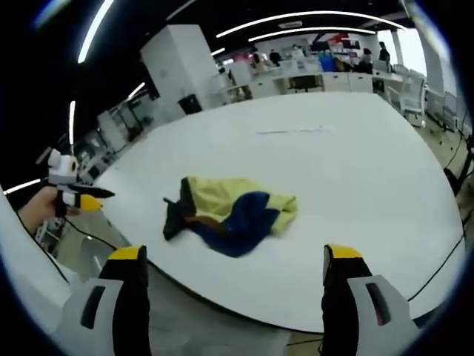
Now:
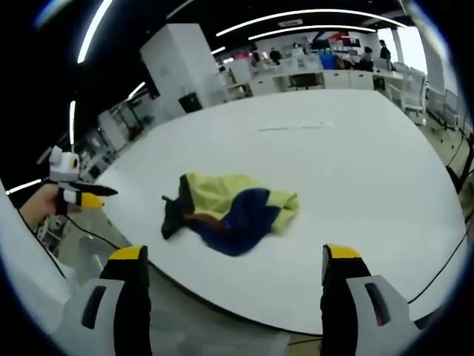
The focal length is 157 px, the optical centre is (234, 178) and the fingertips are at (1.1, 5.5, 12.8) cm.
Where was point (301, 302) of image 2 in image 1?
[301, 302]
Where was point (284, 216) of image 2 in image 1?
[283, 218]
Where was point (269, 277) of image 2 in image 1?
[270, 277]
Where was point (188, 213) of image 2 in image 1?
[189, 215]
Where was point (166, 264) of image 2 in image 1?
[167, 265]
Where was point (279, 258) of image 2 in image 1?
[279, 259]
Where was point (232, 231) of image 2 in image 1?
[233, 233]
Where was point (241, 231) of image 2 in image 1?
[242, 233]
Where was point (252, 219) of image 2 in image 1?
[253, 222]
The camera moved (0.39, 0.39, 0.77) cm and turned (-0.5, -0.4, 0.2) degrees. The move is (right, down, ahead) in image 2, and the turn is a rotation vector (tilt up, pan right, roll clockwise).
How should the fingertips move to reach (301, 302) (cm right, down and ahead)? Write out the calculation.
Match in image 1: (301, 302)
Lens distortion: too large to triangulate
Estimated depth ≈ 15.8 cm
Right of the camera ≈ 9.6 cm
Down from the camera ≈ 17.8 cm
From the fingertips = (right, down, depth) - fingertips = (9.6, 17.8, 15.8) - (1.1, 5.5, 12.8) = (8.5, 12.3, 3.0) cm
Would the fingertips close on that exact spot? no
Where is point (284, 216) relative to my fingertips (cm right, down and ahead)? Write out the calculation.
Match in image 1: (283, 218)
Lens distortion: small
With the camera's turn undone = (283, 218) rotated by (0.5, 0.4, -0.2) degrees = (284, 216)
Parallax in x = 284 - 284 = 0 px, too small to triangulate
Estimated depth ≈ 27.6 cm
Right of the camera ≈ 9.2 cm
Down from the camera ≈ 7.0 cm
From the fingertips = (right, down, depth) - fingertips = (9.2, 7.0, 27.6) - (1.1, 5.5, 12.8) = (8.1, 1.5, 14.8) cm
Would the fingertips close on that exact spot? no
